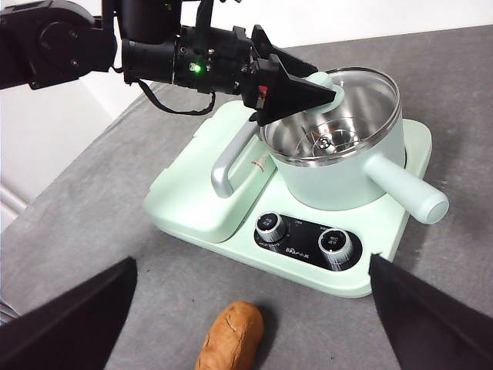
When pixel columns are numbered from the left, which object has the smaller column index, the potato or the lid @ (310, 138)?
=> the potato
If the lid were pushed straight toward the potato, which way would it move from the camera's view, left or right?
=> left
